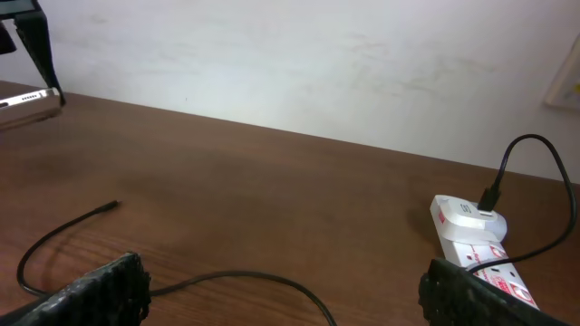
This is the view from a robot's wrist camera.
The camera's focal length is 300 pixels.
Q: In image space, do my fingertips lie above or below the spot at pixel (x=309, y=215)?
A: Below
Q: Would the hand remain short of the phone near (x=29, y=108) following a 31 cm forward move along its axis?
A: No
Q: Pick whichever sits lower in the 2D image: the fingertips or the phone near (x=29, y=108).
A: The fingertips
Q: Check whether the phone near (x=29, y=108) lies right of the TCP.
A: No
